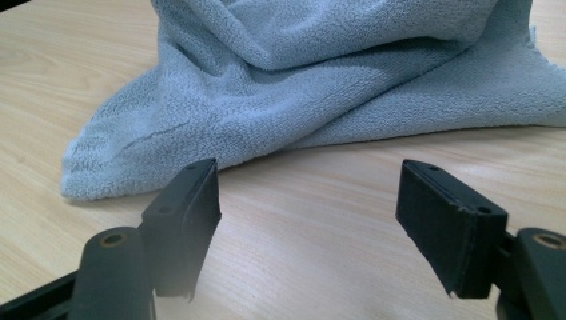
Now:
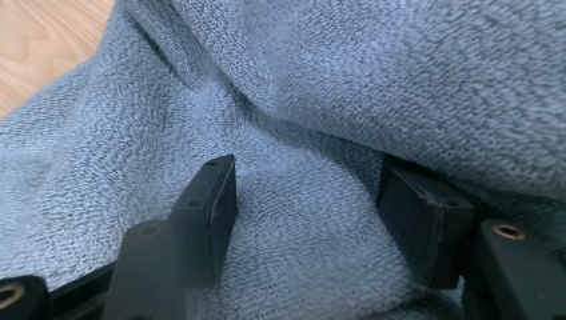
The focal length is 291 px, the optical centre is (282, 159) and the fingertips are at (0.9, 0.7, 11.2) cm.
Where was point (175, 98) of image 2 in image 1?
[209, 85]
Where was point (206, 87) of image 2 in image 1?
[226, 74]
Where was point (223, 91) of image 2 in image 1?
[238, 67]
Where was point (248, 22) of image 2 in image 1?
[249, 24]
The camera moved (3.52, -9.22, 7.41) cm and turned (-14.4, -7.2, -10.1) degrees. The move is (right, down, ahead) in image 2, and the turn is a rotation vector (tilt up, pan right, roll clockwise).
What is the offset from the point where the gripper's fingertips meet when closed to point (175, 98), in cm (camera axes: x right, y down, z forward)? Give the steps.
Match in image 1: (209, 85)
Lens distortion: small
Corrected for the turn = (209, 85) rotated by (14.4, 7.2, 10.1) degrees = (263, -7)
Parallax in y = -7 − 98 = -105 px
Pixels from centre = -7 − 159 = -166 px
Depth = (focal length × move down − pixels from centre × move ahead) ÷ parallax = (291 × (-9.22) − (-166) × 7.41) ÷ (-105) = (-2683.02 − (-1230.06)) ÷ (-105) = -1452.96 ÷ (-105) = 13.8 cm
Right of the camera = (x − centre x) × depth ÷ focal length = (175 − 282) × 13.8 ÷ 291 = -5.1 cm
Down from the camera = (y − centre y) × depth ÷ focal length = (98 − 159) × 13.8 ÷ 291 = -2.9 cm
From the fingertips = (right, down, depth) − fingertips = (-5.1, -2.9, 13.8) − (0.9, 0.7, 11.2) = (-6.0, -3.6, 2.6) cm
Would the fingertips close on that exact spot? no
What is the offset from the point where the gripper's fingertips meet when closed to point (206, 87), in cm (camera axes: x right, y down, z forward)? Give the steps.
Match in image 1: (226, 74)
Lens distortion: small
Corrected for the turn = (226, 74) rotated by (14.4, 7.2, 10.1) degrees = (283, -18)
Parallax in y = -18 − 87 = -105 px
Pixels from centre = -18 − 159 = -177 px
Depth = (focal length × move down − pixels from centre × move ahead) ÷ parallax = (291 × (-9.22) − (-177) × 7.41) ÷ (-105) = (-2683.02 − (-1311.57)) ÷ (-105) = -1371.45 ÷ (-105) = 13.1 cm
Right of the camera = (x − centre x) × depth ÷ focal length = (206 − 282) × 13.1 ÷ 291 = -3.4 cm
Down from the camera = (y − centre y) × depth ÷ focal length = (87 − 159) × 13.1 ÷ 291 = -3.2 cm
From the fingertips = (right, down, depth) − fingertips = (-3.4, -3.2, 13.1) − (0.9, 0.7, 11.2) = (-4.3, -3.9, 1.9) cm
Would the fingertips close on that exact spot? no
